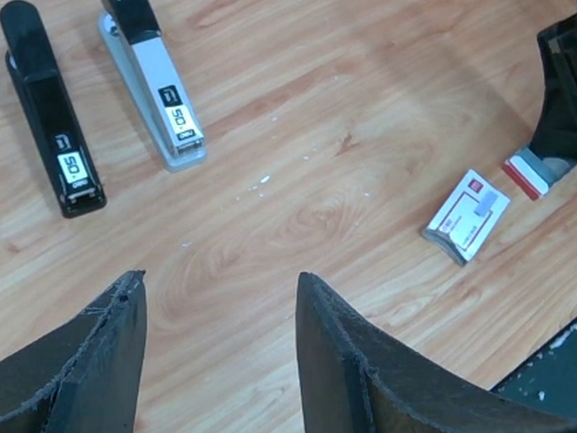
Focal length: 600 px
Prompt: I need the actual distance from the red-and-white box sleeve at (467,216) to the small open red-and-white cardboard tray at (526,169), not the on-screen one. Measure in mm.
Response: approximately 74mm

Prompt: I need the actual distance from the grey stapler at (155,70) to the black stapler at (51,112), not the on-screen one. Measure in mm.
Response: approximately 78mm

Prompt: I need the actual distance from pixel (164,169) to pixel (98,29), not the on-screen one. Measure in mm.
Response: approximately 136mm

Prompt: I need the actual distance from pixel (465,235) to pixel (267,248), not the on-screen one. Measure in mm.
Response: approximately 148mm

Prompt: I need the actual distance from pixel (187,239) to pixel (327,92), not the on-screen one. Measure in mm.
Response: approximately 173mm

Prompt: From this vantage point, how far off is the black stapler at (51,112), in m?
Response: approximately 0.381m

